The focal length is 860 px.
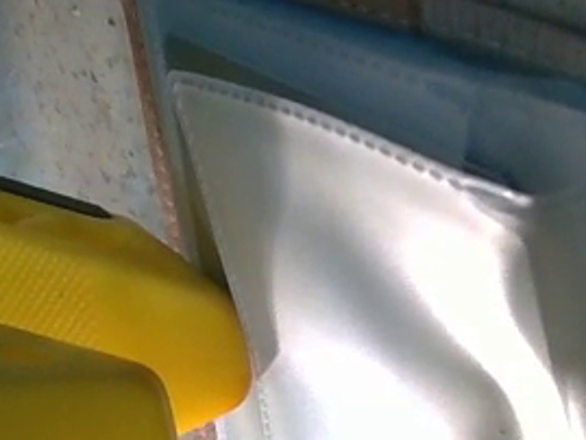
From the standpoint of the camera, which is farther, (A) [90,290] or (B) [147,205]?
(B) [147,205]

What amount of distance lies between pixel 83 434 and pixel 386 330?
1.29 inches

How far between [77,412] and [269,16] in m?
0.046

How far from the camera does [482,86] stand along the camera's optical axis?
0.071m

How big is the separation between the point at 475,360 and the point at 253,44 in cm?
4.3

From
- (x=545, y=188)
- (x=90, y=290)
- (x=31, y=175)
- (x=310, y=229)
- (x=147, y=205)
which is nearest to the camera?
(x=545, y=188)

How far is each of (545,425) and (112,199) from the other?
12.3cm

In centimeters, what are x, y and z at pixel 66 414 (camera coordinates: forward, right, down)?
(8.2, -2.1, 1.8)

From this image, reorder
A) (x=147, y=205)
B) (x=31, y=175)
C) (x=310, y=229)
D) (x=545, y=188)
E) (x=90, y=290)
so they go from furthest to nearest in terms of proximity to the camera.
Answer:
(x=31, y=175), (x=147, y=205), (x=90, y=290), (x=310, y=229), (x=545, y=188)

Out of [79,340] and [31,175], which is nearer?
[79,340]

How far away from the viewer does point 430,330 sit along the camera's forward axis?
0.086m

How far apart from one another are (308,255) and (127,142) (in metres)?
0.073

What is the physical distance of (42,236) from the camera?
12.3cm

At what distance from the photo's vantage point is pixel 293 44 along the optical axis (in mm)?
91

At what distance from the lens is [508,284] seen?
0.240 feet

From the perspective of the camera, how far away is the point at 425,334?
8.7 centimetres

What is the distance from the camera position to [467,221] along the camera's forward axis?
74 millimetres

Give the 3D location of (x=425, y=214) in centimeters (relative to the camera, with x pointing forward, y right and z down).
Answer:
(7.8, 1.2, 0.0)

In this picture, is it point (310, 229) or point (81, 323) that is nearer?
point (310, 229)

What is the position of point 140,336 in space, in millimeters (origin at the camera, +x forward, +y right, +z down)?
(117, -20, 16)

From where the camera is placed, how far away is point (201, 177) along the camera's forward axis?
0.381ft

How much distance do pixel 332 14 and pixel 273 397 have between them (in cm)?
5.8

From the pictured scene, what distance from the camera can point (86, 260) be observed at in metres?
0.118
